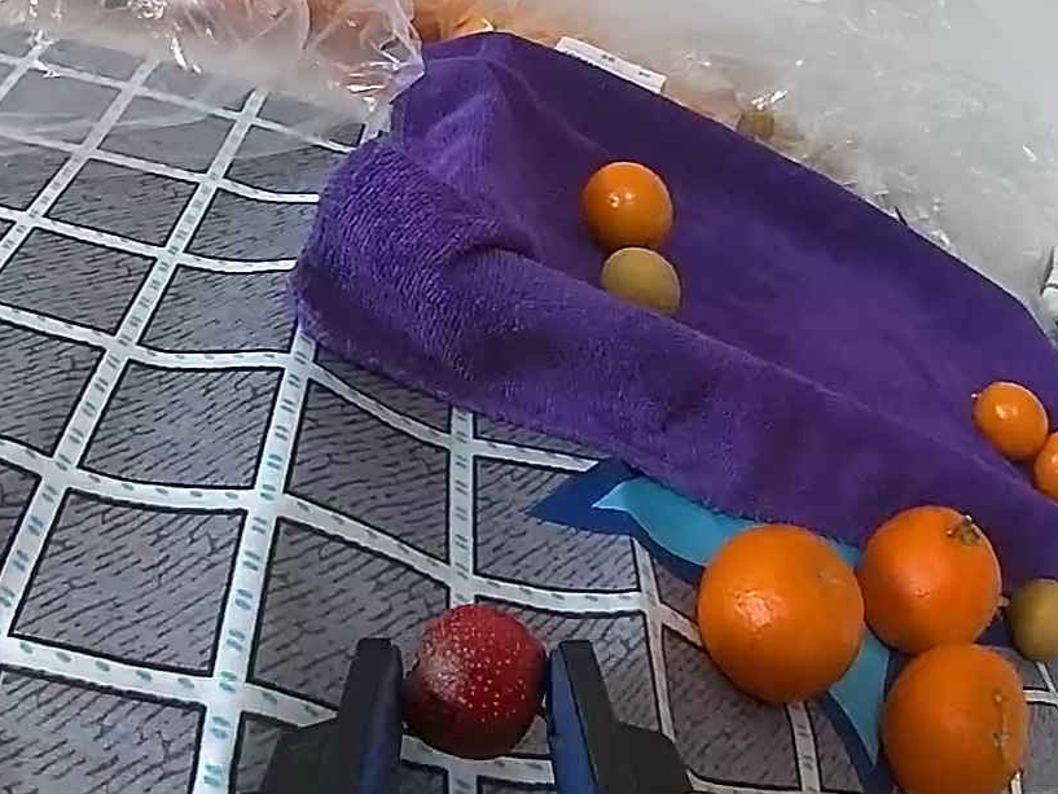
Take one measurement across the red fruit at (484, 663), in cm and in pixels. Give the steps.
True span ≈ 2.3 cm
Opposite edges: (448, 753), (506, 612)
Apparent span = √((506 − 448)² + (753 − 612)²) = 152 px
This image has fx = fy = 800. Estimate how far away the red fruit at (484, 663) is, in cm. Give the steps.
Distance from the camera = focal length × true span ÷ apparent span = 800 × 2.3 ÷ 152 = 12.1 cm
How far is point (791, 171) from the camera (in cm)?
34.7
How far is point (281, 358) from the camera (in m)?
0.172
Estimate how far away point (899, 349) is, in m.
0.321
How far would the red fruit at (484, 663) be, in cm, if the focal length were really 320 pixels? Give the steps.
Distance from the camera = focal length × true span ÷ apparent span = 320 × 2.3 ÷ 152 = 4.8 cm
